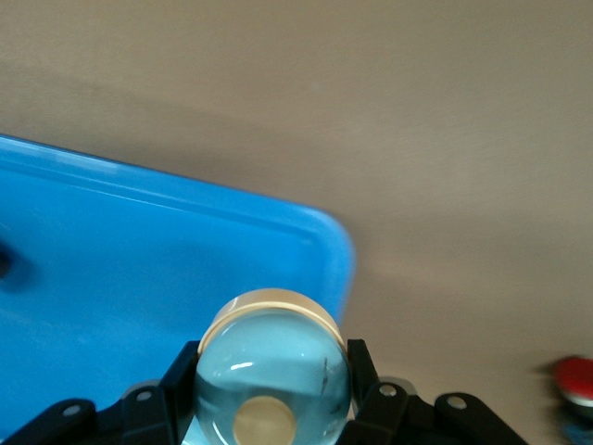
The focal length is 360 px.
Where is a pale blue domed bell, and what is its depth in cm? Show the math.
Location: (274, 357)
Endpoints: (196, 366), (347, 366)
Span in the image = 347 − 196 = 151 px
Physical span ≈ 5.4 cm
Depth = focal length × physical span ÷ span in the image = 360 × 5.4 ÷ 151 = 12.9 cm
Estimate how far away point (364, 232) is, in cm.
25.2
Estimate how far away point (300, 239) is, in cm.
24.4
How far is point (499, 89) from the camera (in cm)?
24.0
